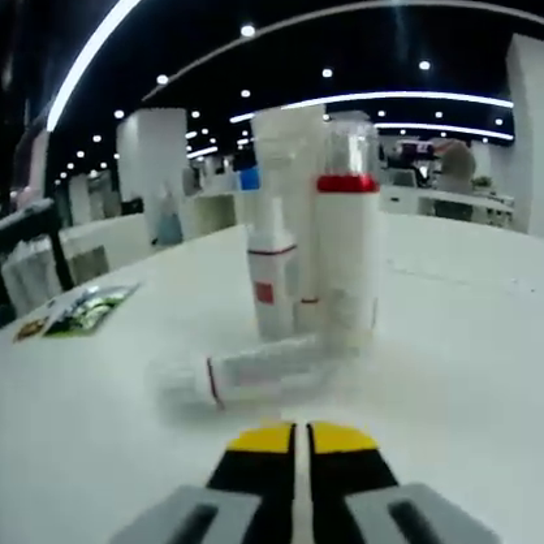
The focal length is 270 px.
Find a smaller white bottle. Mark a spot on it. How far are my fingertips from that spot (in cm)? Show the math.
Where the fingertips would meet: at (324, 412), depth: about 12.8 cm
Smaller white bottle: at (271, 245), depth: about 16.8 cm
Forward = object depth - fingertip depth = 16.8 - 12.8 = 4.0 cm
Right of the fingertips: about -3.1 cm
Down from the fingertips: about -9.0 cm
Total distance = sqrt(forward^2 + right^2 + down^2) = sqrt(4.0^2 + (-3.1)^2 + (-9.0)^2) = 10.3 cm
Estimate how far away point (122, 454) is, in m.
0.12
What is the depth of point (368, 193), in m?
0.15
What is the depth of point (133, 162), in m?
3.43
